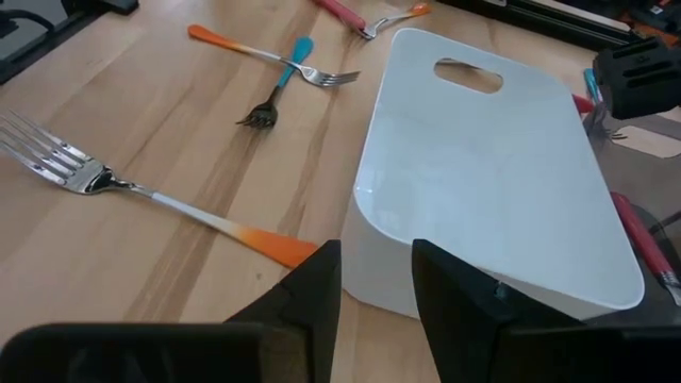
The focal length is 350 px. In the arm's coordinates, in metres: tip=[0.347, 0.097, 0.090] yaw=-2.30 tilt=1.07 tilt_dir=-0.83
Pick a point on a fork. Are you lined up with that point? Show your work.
Fork: at (40, 150)
Where the gripper would land if it went straight down: (329, 344)
Offset right in the picture ≈ -0.188 m
Offset up in the picture ≈ 0.101 m
Picture right, in the arm's axes = (cos(yaw), sin(yaw)) = (cos(-2.30), sin(-2.30)) = (-0.666, -0.746)
Picture up, in the arm's axes = (-sin(yaw), cos(yaw)) = (0.746, -0.666)
Move = offset right × picture right + offset up × picture up = -0.188 × (-0.666, -0.746) + 0.101 × (0.746, -0.666) = (0.201, 0.073) m
New position = tip + move = (0.347, 0.097) + (0.201, 0.073) = (0.548, 0.170) m
Length of the move = √(0.201² + 0.073²) = 0.214 m
Lined up (within 0.02 m)? 0.214 ≥ 0.02, so no
